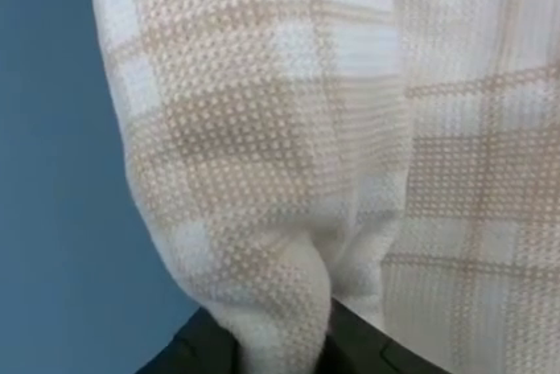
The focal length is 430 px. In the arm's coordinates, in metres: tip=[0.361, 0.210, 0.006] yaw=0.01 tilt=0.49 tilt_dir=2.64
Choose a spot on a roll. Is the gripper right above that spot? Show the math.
Roll: pixel (274, 284)
Where the gripper would land: (288, 289)
Offset right in the image ≈ 0.011 m, after correcting for the viewing angle (in raw pixels, the point is left of the landing spot)
Offset up in the image ≈ 0.014 m
Image right, in the arm's axes = (cos(yaw), sin(yaw)) = (cos(0.01), sin(0.01)) = (1.000, 0.010)
Image up, in the arm's axes = (-sin(yaw), cos(yaw)) = (-0.010, 1.000)
Move = offset right · image right + offset up · image up = 0.011 · (1.000, 0.010) + 0.014 · (-0.010, 1.000) = (0.011, 0.014) m
Goal = tip + move = (0.361, 0.210) + (0.011, 0.014) = (0.372, 0.224) m
Distance to move = √(0.011² + 0.014²) = 0.018 m
Lined up (within 0.02 m)? 0.018 < 0.02, so yes
